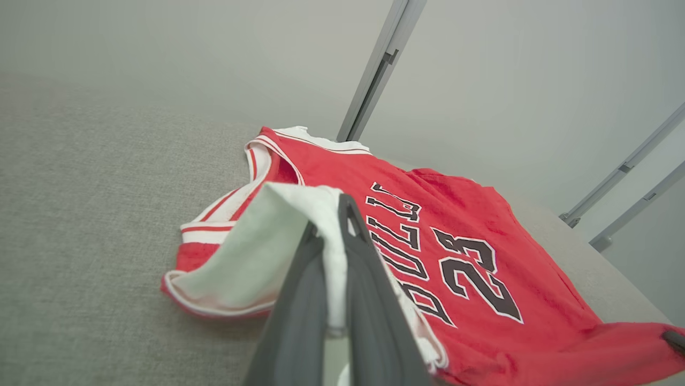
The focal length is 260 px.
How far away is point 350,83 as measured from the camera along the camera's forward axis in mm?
641

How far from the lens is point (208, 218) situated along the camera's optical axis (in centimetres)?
19.4

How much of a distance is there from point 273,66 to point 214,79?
0.135m

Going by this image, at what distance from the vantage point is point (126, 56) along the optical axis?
20.48 inches

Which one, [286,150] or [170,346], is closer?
[170,346]

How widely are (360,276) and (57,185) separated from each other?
23.7 cm

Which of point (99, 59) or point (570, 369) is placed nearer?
point (570, 369)

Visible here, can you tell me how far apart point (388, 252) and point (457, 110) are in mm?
632

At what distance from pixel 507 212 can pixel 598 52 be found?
0.692 metres

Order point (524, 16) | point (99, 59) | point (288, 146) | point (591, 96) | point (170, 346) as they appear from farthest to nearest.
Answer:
point (591, 96) → point (524, 16) → point (99, 59) → point (288, 146) → point (170, 346)

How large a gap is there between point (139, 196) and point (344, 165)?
0.678 ft

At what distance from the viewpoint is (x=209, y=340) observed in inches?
5.58

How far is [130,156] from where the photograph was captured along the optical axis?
0.226m

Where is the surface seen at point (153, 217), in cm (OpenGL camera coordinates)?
(-13.6, -2.2, -18.6)

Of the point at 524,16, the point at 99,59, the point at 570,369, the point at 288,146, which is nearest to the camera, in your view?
the point at 570,369

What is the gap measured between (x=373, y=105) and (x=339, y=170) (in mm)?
431

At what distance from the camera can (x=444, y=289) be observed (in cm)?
23.0

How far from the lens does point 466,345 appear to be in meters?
0.193

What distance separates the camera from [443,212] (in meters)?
0.318

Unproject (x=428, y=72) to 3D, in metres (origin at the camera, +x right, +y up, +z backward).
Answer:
(0.217, 0.288, -0.653)

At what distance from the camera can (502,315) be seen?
0.230 m

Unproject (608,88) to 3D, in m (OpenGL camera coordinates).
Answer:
(0.820, 0.303, -0.766)
